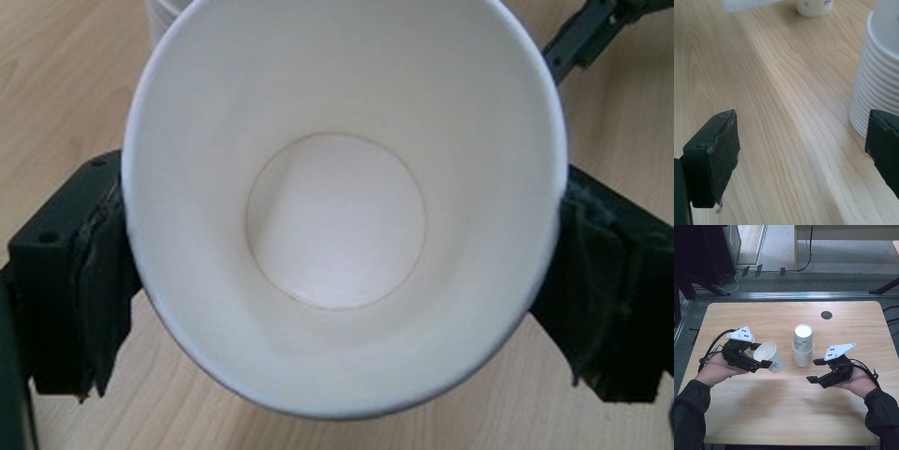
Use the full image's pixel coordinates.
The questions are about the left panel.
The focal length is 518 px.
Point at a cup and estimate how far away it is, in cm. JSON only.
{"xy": [341, 127], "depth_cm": 13.3}
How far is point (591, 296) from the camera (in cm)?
7.4
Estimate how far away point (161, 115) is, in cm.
9.2
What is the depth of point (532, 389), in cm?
23.2
